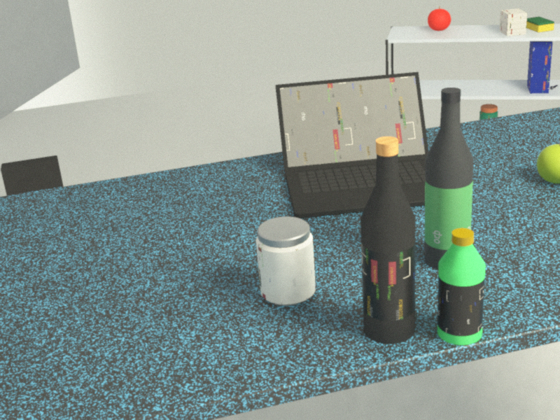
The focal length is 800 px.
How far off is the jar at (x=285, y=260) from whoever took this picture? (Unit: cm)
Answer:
Looks like 124 centimeters.
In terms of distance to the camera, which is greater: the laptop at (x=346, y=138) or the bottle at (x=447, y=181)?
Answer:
That's the laptop.
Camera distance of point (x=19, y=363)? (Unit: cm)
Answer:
Roughly 118 centimeters.
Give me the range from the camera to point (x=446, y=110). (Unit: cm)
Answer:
Roughly 125 centimeters.
